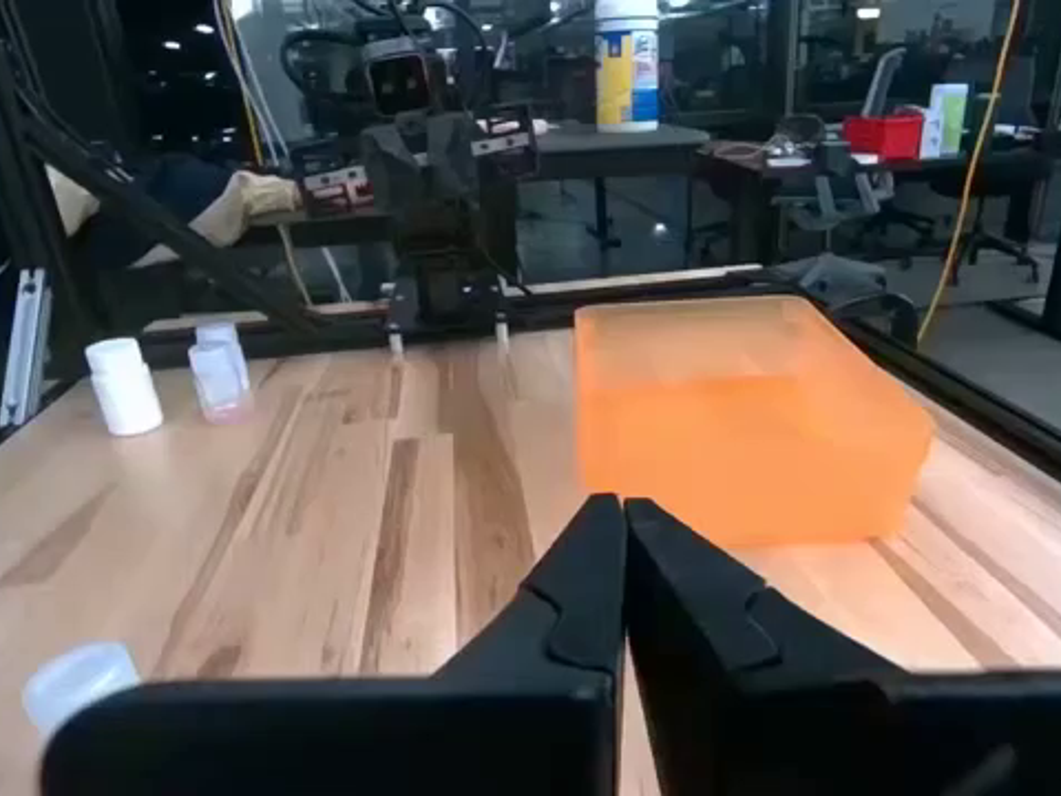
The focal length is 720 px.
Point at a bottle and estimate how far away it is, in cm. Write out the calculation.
Location: (124, 390)
Edges: (109, 341), (139, 434)
Span in the image = √((139 - 109)² + (434 - 341)²) = 98 px
Physical span ≈ 7.6 cm
Distance from the camera = focal length · physical span / span in the image = 720 · 7.6 / 98 = 55.8 cm
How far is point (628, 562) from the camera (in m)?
0.09
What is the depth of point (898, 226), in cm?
343.4
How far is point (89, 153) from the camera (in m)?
0.64
